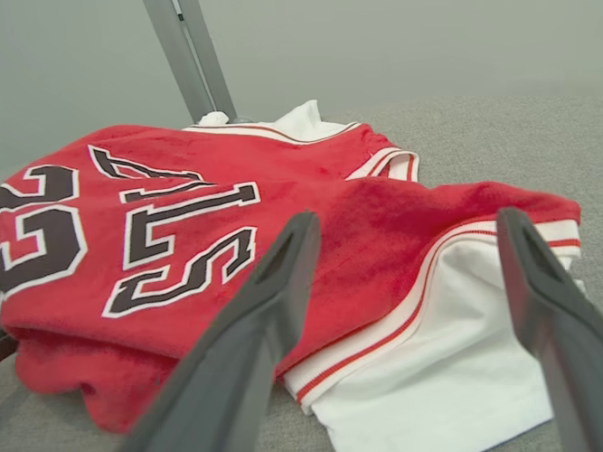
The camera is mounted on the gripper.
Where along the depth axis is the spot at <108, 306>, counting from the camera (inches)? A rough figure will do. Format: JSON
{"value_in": 8}
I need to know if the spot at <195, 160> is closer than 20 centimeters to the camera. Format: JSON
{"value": false}
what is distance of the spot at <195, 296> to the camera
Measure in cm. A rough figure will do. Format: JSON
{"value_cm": 21}
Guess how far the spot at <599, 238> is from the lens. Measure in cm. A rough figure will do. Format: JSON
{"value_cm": 23}
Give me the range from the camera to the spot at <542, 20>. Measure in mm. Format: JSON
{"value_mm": 648}
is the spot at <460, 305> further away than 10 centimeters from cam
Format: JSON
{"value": true}
